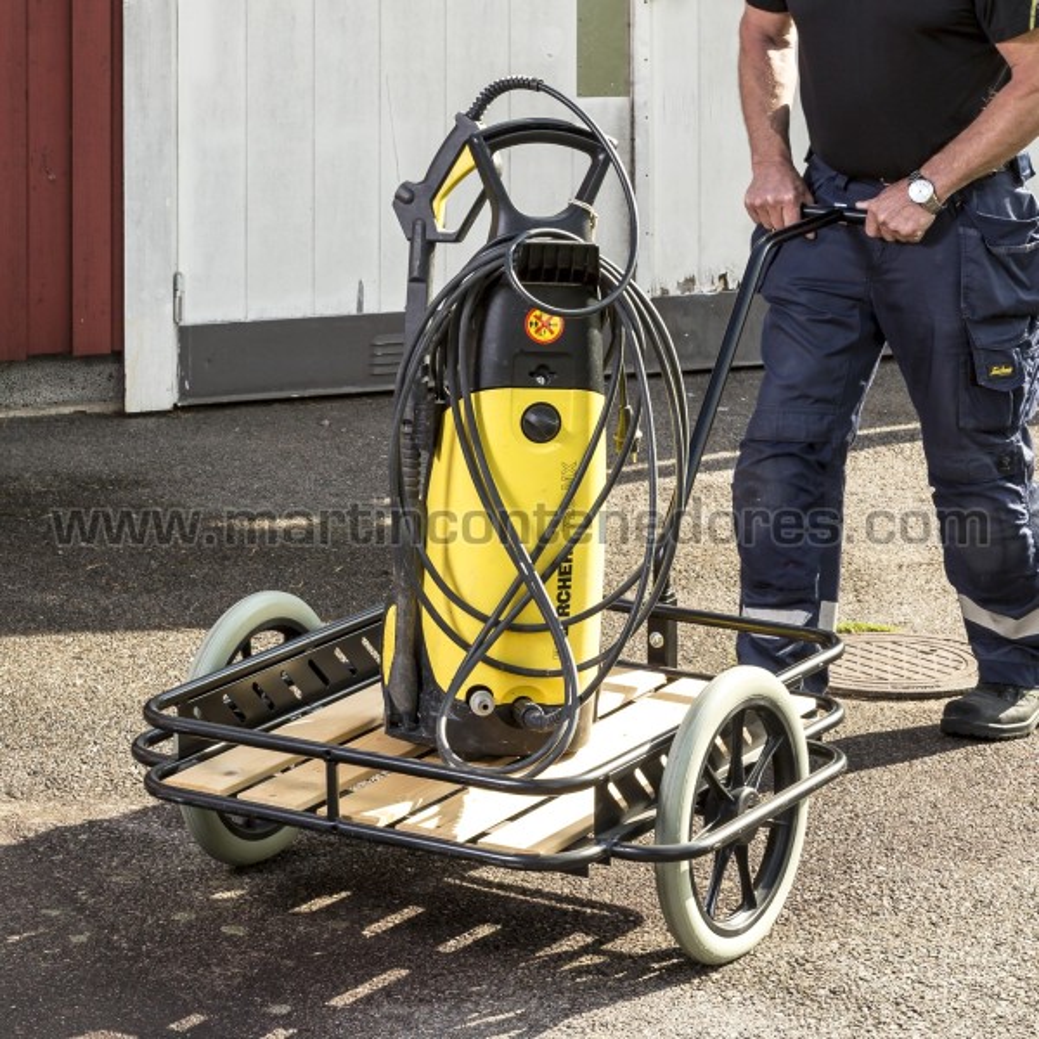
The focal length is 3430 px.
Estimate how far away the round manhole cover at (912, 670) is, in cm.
876.0
